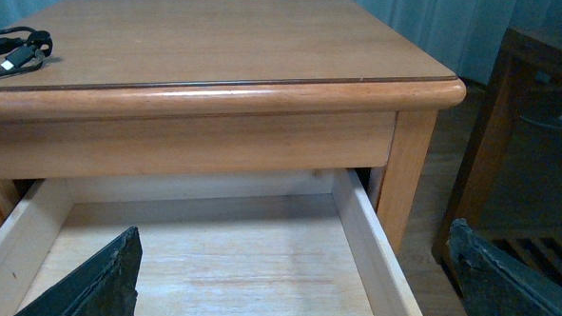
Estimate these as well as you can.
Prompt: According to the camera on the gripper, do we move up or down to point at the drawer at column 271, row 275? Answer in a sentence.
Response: That's a move down.

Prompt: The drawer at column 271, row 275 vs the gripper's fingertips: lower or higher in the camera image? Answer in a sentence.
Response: The drawer at column 271, row 275 is lower in the camera image.

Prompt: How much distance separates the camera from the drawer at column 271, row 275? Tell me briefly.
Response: Roughly 39.2 cm from the viewpoint.

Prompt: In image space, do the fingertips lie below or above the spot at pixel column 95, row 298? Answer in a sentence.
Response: In the 2D image, the fingertips are above the spot at pixel column 95, row 298.

